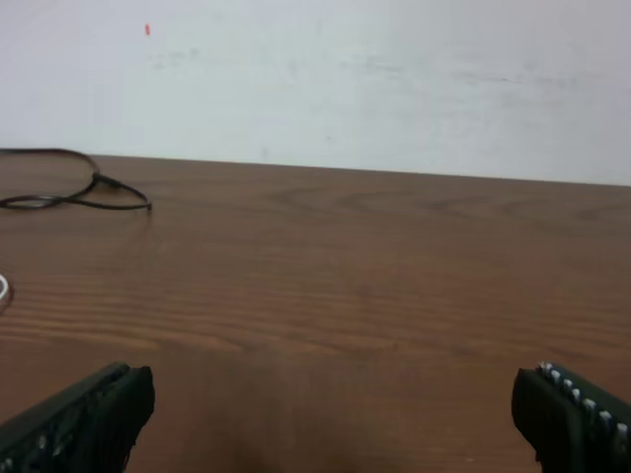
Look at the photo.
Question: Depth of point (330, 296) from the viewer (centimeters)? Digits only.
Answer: 37.5

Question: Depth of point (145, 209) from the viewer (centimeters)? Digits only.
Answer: 48.8

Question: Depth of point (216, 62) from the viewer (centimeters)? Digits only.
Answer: 54.1

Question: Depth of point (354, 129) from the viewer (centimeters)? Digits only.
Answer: 58.0

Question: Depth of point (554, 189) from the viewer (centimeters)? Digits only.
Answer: 59.6

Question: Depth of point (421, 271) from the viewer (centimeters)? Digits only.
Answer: 41.2

